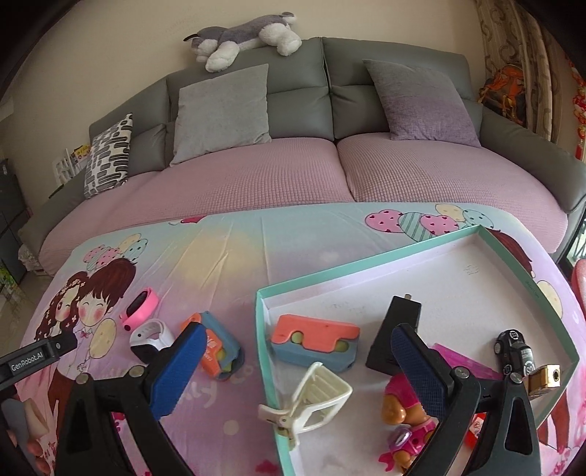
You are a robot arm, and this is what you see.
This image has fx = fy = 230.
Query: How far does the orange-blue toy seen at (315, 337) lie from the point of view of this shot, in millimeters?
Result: 172 millimeters
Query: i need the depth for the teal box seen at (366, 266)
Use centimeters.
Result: 21.6 centimeters
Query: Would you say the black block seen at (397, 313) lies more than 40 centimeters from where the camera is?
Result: no
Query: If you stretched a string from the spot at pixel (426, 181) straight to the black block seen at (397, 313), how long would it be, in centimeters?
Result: 37.2 centimeters
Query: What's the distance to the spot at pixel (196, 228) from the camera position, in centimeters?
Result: 35.1 centimeters
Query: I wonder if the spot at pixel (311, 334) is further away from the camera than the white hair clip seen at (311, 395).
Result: yes
